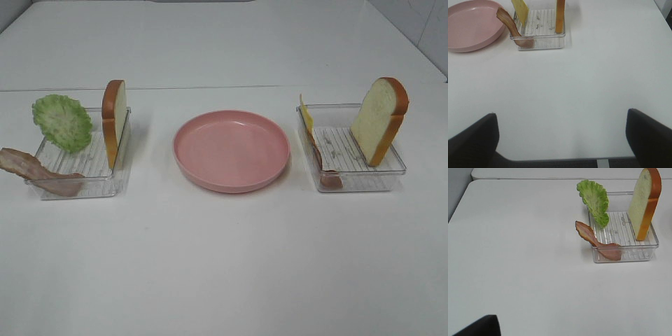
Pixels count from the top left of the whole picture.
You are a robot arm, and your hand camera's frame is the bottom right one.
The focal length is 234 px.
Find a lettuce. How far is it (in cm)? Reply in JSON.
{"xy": [594, 202], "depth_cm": 55.5}
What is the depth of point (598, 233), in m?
0.55
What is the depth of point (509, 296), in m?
0.42
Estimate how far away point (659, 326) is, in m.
0.40
